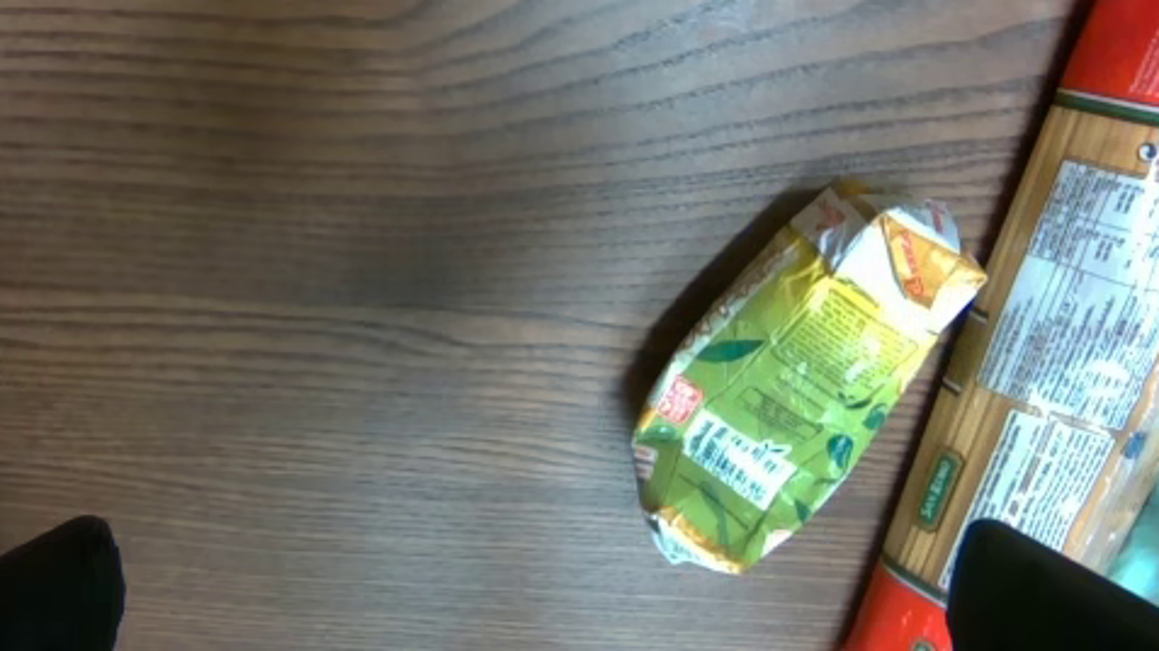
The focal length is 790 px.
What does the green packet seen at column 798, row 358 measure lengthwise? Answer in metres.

approx. 0.138 metres

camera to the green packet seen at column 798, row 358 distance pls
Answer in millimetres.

approx. 244 millimetres

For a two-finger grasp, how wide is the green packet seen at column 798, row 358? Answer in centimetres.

approx. 6.4 centimetres

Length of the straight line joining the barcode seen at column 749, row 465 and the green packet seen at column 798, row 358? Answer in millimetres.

approx. 42 millimetres

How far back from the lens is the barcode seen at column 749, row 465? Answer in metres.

approx. 0.262 metres

